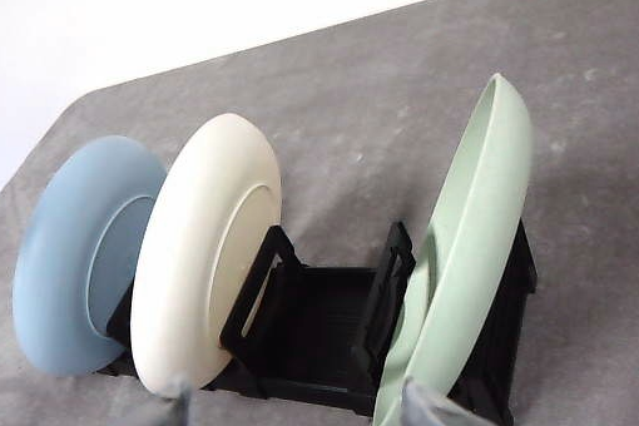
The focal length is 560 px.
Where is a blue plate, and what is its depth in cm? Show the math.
Location: (79, 249)
Opposite edges: (53, 374), (110, 137)
Size in the image = √((110 − 53)² + (374 − 137)²) = 244 px
Real size ≈ 18.1 cm
Distance from the camera = focal length × real size / size in the image = 560 × 18.1 / 244 = 41.5 cm
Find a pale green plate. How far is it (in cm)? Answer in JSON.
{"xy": [464, 254], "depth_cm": 21.9}
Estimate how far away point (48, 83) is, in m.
1.00
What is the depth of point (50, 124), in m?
1.07
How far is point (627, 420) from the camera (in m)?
0.31
